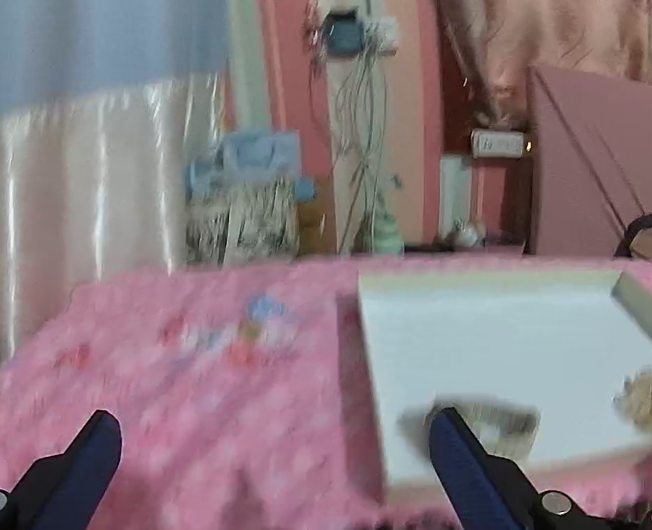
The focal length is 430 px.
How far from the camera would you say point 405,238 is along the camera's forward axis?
1.19 metres

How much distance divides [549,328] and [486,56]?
0.84 meters

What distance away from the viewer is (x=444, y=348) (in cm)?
36.9

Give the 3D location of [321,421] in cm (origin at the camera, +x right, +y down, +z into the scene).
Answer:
(-0.1, 11.3, 29.7)

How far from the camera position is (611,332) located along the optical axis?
37.5 cm

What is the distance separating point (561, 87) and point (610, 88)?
7.21 inches

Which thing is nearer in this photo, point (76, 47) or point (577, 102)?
point (76, 47)

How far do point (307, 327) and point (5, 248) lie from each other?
0.33 meters

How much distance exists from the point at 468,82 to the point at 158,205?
84.1 cm

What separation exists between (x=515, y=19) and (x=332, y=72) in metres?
0.52

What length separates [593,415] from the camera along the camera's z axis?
280 mm

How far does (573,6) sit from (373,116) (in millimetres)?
690

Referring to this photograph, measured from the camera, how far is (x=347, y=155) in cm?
110.8

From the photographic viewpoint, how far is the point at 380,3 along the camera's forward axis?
932mm

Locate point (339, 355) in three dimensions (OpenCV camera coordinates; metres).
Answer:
(0.012, 0.078, 0.366)

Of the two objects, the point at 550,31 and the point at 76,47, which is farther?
the point at 550,31

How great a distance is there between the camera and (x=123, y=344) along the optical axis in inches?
14.46

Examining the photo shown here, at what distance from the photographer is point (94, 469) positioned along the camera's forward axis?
81 mm

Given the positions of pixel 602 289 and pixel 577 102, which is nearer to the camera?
pixel 602 289

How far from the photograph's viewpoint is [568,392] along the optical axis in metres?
0.31

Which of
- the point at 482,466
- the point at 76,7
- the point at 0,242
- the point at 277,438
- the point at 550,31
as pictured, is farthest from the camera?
the point at 550,31

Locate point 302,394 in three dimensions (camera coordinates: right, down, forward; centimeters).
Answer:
(-1.7, 10.0, 32.2)

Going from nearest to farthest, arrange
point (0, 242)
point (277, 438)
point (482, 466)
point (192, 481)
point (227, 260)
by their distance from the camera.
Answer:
point (482, 466) < point (192, 481) < point (277, 438) < point (0, 242) < point (227, 260)
